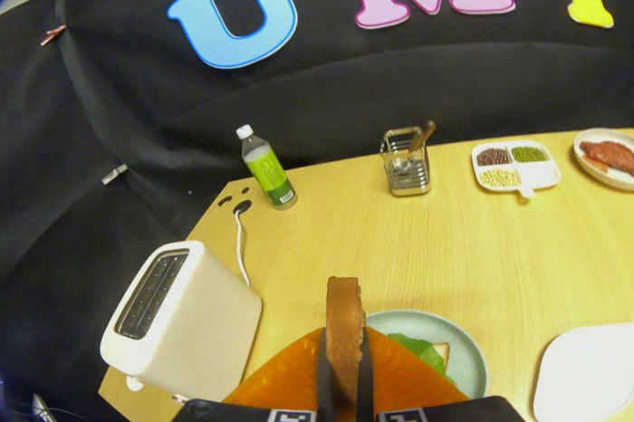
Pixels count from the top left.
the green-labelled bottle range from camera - 0.598 m
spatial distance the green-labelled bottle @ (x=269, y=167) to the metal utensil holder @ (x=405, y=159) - 0.280 m
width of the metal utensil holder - 0.083 m
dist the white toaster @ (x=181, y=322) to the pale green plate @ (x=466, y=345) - 0.310 m
